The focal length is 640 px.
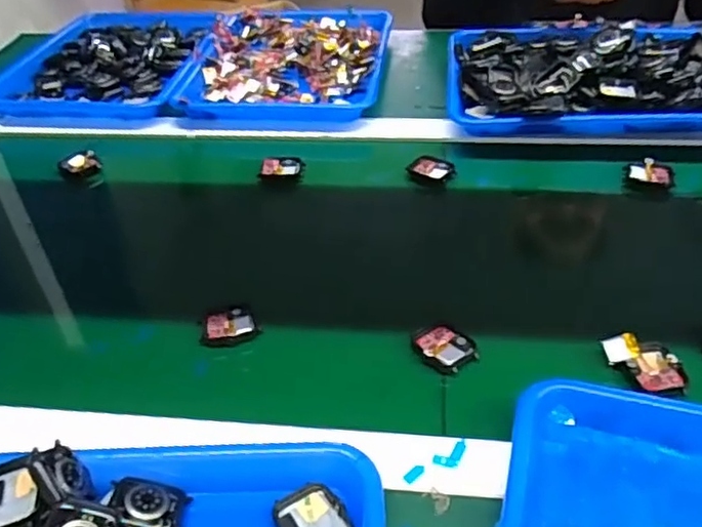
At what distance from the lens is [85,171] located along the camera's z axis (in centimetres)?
69.5

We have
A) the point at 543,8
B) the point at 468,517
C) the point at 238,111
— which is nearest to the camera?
the point at 468,517

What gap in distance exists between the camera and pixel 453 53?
79.2 centimetres

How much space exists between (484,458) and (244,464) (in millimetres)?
153

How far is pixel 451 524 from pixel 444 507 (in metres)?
0.01

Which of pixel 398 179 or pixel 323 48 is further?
pixel 323 48

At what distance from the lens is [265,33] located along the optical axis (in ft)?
3.06

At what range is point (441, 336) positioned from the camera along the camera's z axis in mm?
490

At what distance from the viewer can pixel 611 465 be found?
0.41 m

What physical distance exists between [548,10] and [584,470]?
0.72m

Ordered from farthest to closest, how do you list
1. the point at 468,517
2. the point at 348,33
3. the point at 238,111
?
1. the point at 348,33
2. the point at 238,111
3. the point at 468,517

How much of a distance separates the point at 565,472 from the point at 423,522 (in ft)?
0.31

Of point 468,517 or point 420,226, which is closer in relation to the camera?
point 468,517

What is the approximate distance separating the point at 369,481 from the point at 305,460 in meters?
0.04

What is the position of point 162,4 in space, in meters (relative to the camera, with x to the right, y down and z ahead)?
(-0.551, -0.755, 1.903)

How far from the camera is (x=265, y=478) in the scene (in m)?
0.38

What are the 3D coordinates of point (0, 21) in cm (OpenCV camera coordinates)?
(-96.3, -66.5, 178.0)

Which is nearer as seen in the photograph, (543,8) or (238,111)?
(238,111)

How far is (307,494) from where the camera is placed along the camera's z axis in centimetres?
38.8

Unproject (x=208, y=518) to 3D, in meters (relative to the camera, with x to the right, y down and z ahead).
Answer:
(-0.086, 0.153, 0.380)

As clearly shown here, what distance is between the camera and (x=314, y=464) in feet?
1.25

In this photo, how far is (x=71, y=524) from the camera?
33.9cm

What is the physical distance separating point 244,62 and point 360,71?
16.4cm
